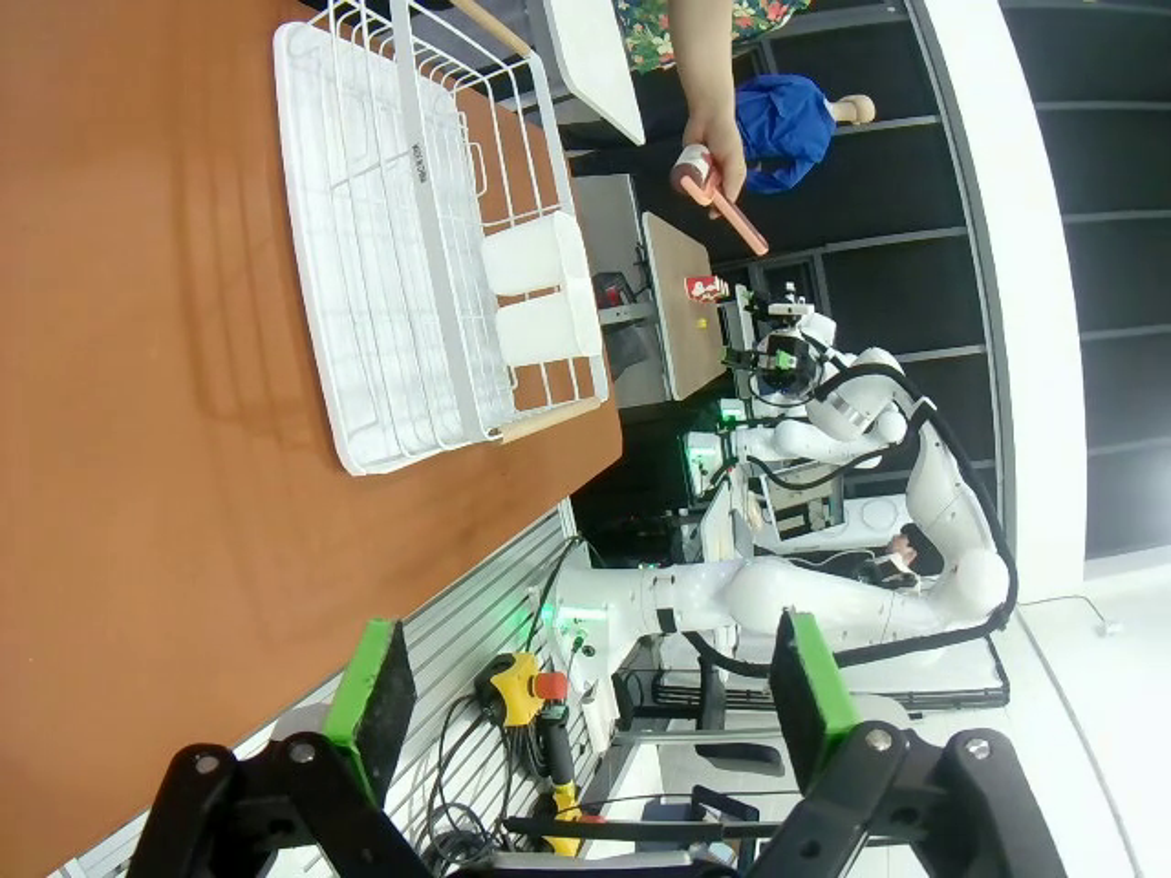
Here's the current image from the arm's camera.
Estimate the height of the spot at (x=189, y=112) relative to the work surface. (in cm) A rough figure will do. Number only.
0
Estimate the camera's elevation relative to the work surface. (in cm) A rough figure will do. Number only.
36
